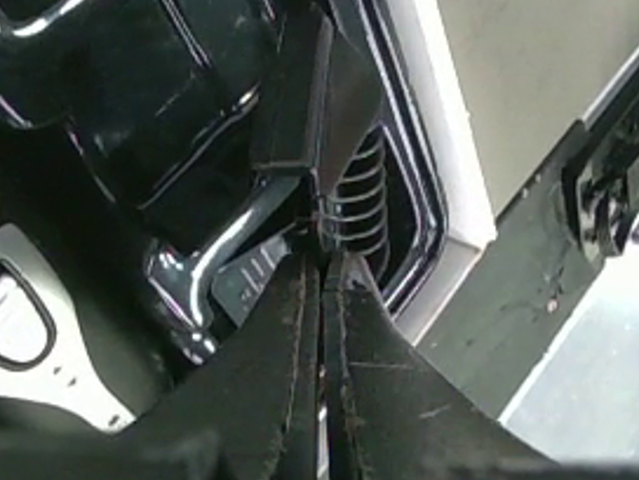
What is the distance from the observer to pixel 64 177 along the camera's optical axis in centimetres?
15.2

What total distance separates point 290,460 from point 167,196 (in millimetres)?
107

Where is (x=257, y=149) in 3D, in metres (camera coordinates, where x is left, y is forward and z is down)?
(0.009, 0.128, -0.013)

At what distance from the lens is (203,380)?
0.094 meters

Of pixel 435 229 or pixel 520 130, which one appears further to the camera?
pixel 520 130

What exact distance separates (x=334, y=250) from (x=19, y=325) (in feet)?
0.175

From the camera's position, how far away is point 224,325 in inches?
7.80

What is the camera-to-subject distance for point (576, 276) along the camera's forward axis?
473 mm

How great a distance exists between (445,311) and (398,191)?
171 millimetres

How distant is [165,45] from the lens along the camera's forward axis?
6.16 inches

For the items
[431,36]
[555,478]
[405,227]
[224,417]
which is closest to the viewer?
[555,478]

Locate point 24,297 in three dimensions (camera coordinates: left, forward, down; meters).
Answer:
(0.048, 0.150, 0.009)

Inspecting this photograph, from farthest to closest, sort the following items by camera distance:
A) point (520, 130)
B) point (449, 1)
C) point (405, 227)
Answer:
point (520, 130) > point (449, 1) > point (405, 227)

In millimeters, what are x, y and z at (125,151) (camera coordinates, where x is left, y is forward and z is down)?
(34, 162, -16)

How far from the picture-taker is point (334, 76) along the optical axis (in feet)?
0.446

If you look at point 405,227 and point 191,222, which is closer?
point 191,222

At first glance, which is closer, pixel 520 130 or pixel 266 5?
pixel 266 5

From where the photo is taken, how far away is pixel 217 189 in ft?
0.577

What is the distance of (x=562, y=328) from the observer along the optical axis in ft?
1.623

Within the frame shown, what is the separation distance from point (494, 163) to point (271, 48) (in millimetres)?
211

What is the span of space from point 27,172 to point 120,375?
0.048m

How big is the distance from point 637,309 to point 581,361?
0.075 m

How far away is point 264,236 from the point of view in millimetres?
192
